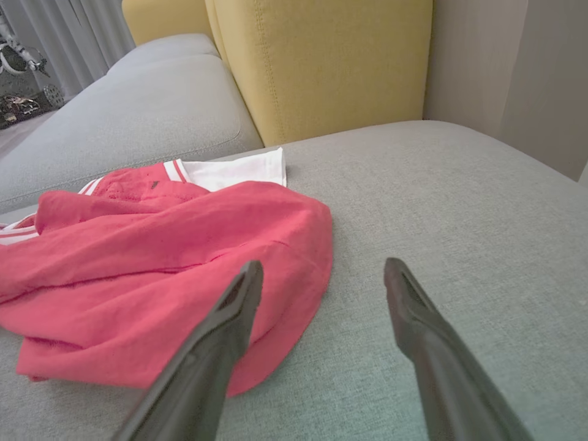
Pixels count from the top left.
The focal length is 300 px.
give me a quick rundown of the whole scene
A gripper with dark fingers is reaching over a grey upholstered sofa. A crumpled red and white garment lies on the seat to the left, with a yellow cushion behind it. Grey curtains hang in the background at the upper left.
How far is the yellow cushion at column 324, row 60 to the spot at column 24, row 294?
46.7 centimeters
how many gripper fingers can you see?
Two gripper fingers are visible.
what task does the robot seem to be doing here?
picking up or folding clothing
